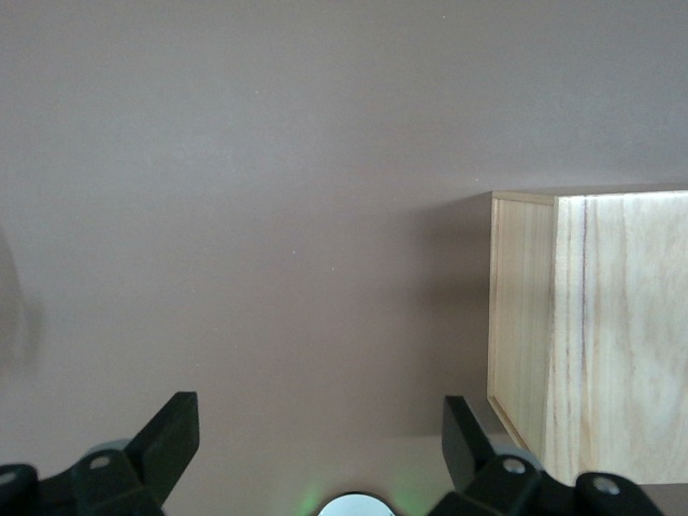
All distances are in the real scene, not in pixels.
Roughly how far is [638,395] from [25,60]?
0.927 meters

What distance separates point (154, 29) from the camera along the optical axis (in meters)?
0.593

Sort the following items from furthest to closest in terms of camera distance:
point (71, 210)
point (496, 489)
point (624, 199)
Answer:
point (71, 210)
point (624, 199)
point (496, 489)

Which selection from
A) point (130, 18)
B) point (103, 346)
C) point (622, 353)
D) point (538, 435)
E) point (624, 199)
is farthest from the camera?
point (103, 346)

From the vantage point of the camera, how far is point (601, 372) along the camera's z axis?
46.5cm

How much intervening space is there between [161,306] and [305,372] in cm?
25.8

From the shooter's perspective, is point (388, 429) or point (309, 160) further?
point (388, 429)

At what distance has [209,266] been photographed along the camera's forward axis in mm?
659

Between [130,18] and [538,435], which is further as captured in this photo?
[130,18]

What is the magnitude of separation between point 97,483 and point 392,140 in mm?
588

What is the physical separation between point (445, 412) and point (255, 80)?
0.580 metres

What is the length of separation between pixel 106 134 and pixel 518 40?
622mm

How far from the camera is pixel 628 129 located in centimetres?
61.6

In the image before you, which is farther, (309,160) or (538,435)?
(309,160)

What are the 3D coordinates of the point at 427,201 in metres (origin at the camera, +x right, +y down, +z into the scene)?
(0.122, -0.093, 0.637)

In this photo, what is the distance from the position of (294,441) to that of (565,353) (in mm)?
469

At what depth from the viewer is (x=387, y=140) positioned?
620 mm

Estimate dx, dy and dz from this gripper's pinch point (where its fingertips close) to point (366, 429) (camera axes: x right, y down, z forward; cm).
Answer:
(4.2, 22.3, 54.5)

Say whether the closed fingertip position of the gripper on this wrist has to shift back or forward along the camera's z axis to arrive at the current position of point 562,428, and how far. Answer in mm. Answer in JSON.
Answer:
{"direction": "forward", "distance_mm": 313}

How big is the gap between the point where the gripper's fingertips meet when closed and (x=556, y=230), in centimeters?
36.8

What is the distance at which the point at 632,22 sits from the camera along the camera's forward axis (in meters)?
0.588

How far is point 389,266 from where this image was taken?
656 mm

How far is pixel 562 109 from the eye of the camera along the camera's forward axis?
0.610 m

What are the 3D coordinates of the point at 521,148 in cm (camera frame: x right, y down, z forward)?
(26.2, -17.0, 62.1)

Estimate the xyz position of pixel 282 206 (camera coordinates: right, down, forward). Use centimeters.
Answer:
(-10.0, -8.5, 64.0)

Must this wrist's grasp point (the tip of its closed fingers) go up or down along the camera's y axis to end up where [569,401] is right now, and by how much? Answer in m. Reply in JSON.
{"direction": "down", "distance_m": 0.096}

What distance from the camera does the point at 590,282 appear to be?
0.445 metres
